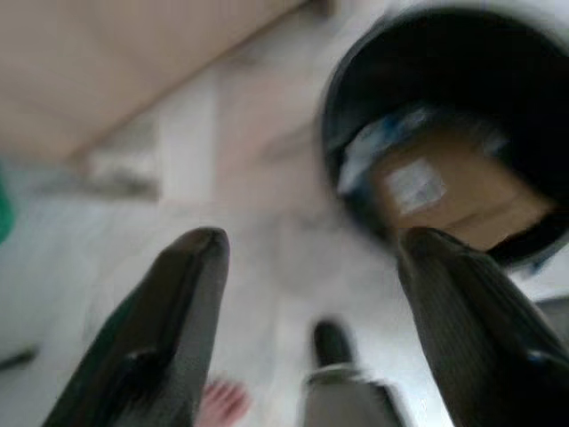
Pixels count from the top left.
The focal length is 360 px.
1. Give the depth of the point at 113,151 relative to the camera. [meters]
0.746
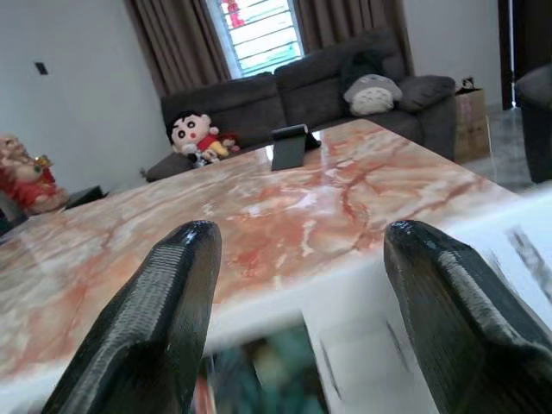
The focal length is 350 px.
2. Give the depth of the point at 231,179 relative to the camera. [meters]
0.690
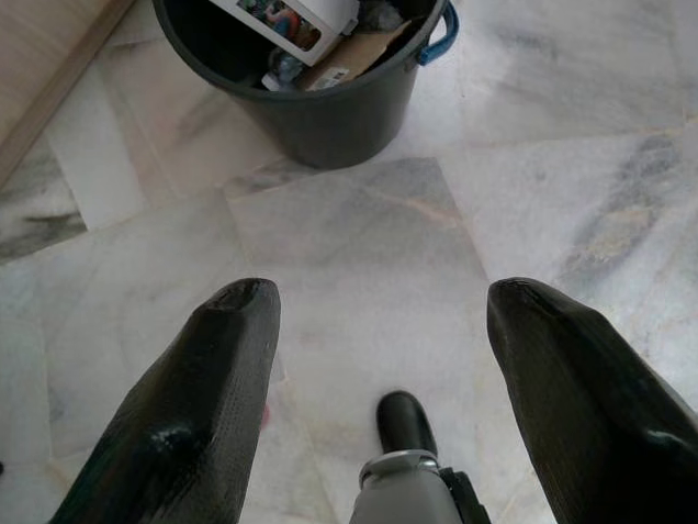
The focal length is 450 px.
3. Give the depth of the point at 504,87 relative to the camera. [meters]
0.674
